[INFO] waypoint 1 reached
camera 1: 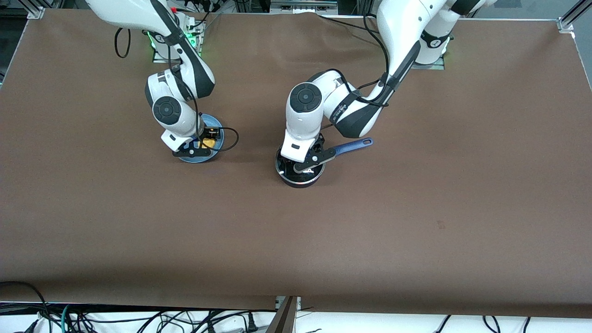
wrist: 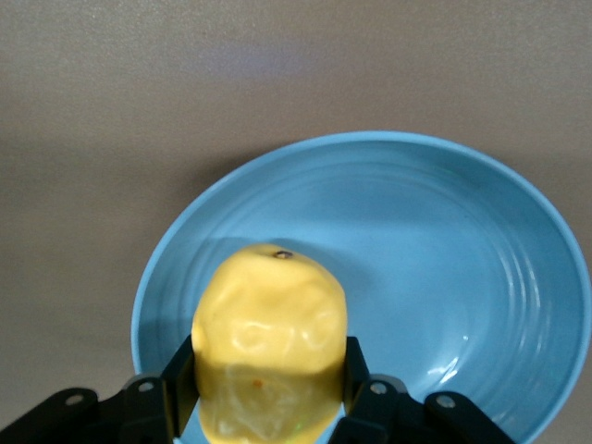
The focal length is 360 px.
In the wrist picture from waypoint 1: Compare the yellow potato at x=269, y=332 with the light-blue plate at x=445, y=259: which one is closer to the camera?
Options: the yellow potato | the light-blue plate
the yellow potato
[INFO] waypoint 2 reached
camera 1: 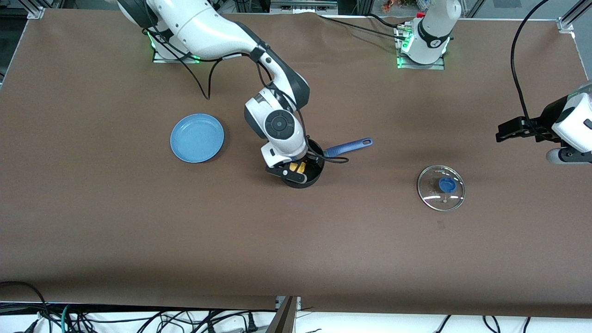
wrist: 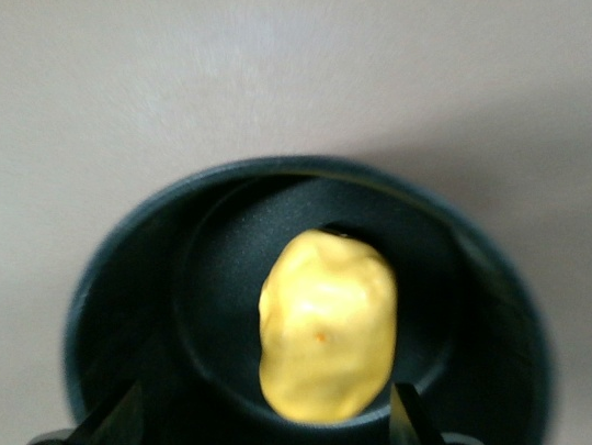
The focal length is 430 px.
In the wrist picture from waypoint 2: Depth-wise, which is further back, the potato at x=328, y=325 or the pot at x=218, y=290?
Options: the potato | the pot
the pot
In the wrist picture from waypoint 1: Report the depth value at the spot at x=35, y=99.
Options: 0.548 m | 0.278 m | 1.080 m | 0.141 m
0.141 m
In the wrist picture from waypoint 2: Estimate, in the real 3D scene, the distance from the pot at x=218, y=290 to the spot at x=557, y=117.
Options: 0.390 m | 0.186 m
0.186 m
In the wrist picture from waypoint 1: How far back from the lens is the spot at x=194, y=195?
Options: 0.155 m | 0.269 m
0.155 m
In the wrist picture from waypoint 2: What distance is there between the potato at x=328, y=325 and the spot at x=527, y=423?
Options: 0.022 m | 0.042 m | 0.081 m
0.081 m
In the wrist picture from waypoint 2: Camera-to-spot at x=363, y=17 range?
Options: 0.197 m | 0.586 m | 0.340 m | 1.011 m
0.197 m
